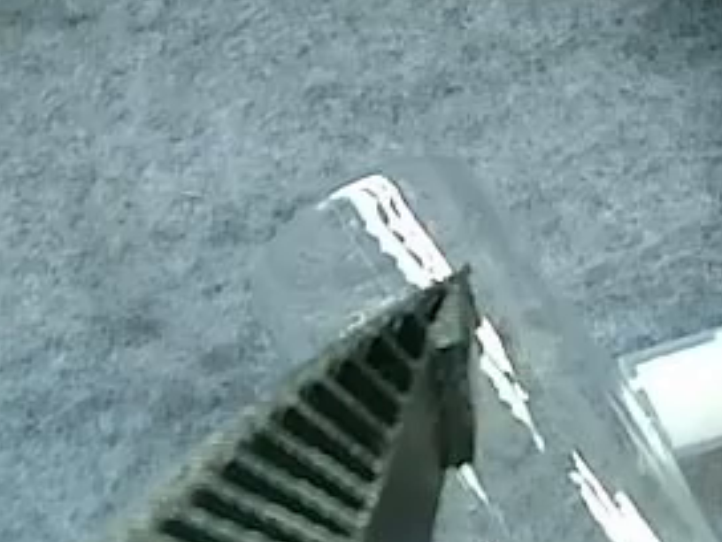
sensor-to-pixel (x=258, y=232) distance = 8.9 in
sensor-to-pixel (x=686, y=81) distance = 8.8 in
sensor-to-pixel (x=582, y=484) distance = 7.7 in
